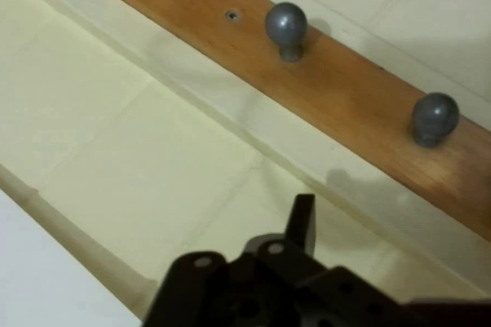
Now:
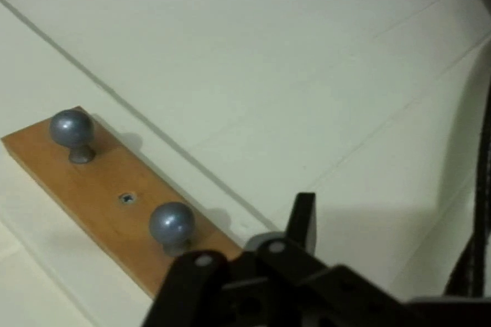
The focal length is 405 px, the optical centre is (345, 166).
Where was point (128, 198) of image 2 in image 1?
[232, 15]
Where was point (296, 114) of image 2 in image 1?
out of view
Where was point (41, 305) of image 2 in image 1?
[187, 121]
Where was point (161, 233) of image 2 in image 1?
[278, 36]
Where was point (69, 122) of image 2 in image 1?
out of view
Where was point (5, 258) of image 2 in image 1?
[144, 87]
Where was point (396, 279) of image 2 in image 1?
out of view
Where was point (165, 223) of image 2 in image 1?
[281, 24]
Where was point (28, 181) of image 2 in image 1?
[139, 15]
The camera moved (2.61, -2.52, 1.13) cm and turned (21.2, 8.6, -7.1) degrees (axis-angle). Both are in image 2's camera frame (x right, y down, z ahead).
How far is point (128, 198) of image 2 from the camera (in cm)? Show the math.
Match in image 1: (232, 15)
Lens distortion: small
Without the rotation = (232, 15) rotated by (-21.2, -8.6, 7.1) degrees = (184, 152)
Disparity in x = 184 − 128 = 56 px
Pixels from centre = 184 − 345 = -161 px
Depth = (focal length × move right − pixels from centre × move ahead) ÷ disparity = (405 × 2.61 − (-161) × 1.13) ÷ 56 = (1057.05 − (-181.93)) ÷ 56 = 1238.98 ÷ 56 = 22.1 cm
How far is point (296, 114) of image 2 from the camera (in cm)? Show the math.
Match in image 1: out of view, so can't triangulate
Depth by eye ≈ 33.7 cm
